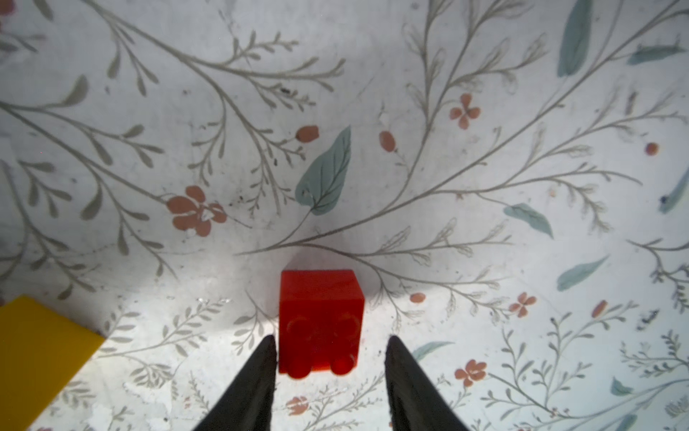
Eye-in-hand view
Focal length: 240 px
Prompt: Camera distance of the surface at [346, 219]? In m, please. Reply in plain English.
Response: Measured from the camera, the surface at [346, 219] is 0.101 m away.

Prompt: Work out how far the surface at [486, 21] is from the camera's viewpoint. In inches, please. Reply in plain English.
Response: The camera is separated from the surface at [486, 21] by 3.5 in.

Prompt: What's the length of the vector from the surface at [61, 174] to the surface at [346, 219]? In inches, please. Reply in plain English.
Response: Measured in 3D, the distance from the surface at [61, 174] to the surface at [346, 219] is 3.9 in.

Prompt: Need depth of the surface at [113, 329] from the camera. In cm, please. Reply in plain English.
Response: Seen from the camera, the surface at [113, 329] lies at a depth of 9.8 cm.

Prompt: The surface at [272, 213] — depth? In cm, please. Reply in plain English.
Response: The estimated depth of the surface at [272, 213] from the camera is 9.5 cm.

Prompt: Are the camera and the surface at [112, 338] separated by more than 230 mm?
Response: No.

